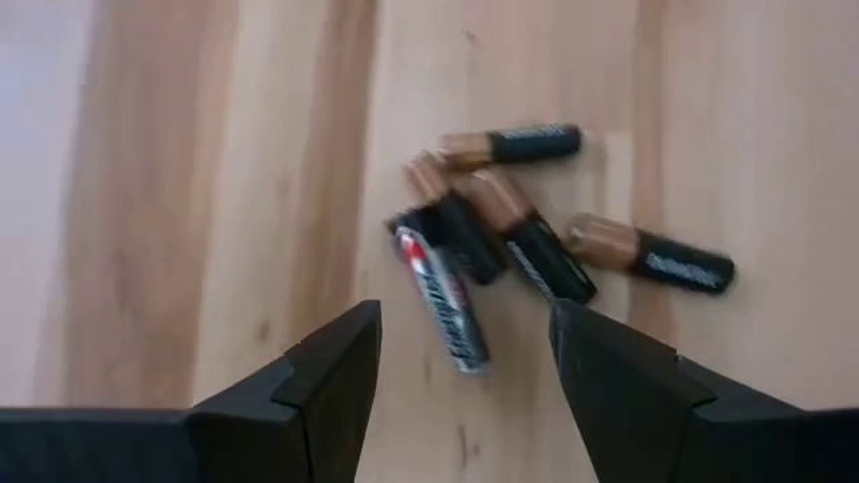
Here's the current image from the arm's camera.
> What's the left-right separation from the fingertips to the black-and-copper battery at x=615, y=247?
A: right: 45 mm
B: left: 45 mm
A
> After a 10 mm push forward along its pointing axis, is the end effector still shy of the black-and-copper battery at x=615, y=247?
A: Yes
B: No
A
